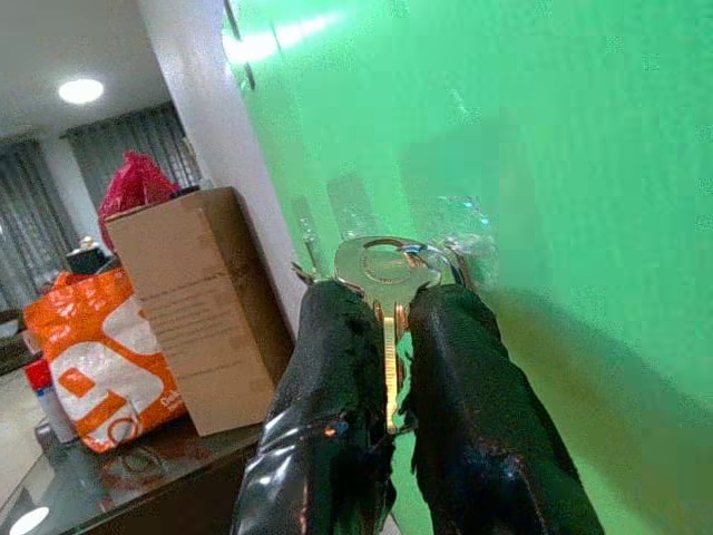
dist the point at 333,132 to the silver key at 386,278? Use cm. 8.9cm.
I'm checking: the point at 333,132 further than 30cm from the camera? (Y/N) N.
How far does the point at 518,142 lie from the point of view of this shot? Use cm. 8.2cm.
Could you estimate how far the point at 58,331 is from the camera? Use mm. 800mm.
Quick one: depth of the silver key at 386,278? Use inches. 4.2in.
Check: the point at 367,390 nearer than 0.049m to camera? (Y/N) N.
